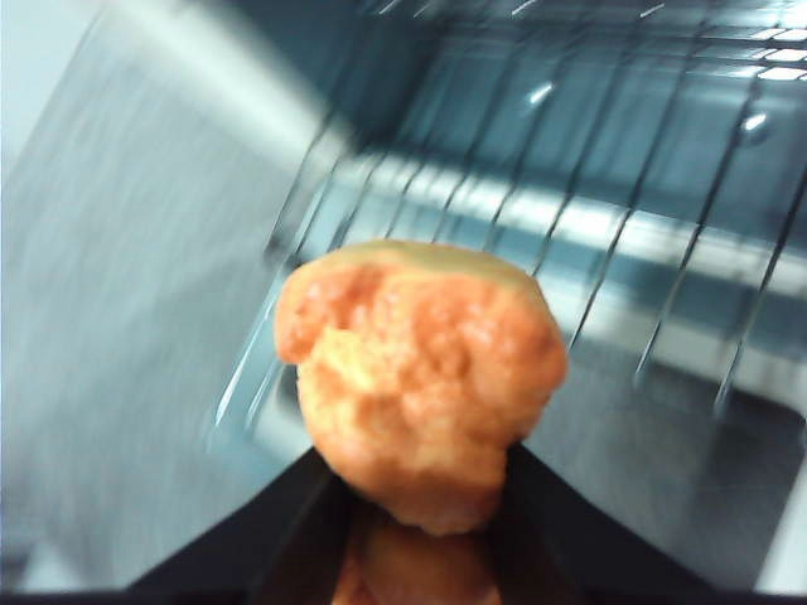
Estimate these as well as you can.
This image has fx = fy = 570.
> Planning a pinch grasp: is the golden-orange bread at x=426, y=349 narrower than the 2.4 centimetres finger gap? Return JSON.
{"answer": false}
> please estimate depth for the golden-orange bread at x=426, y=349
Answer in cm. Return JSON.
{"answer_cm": 8.6}
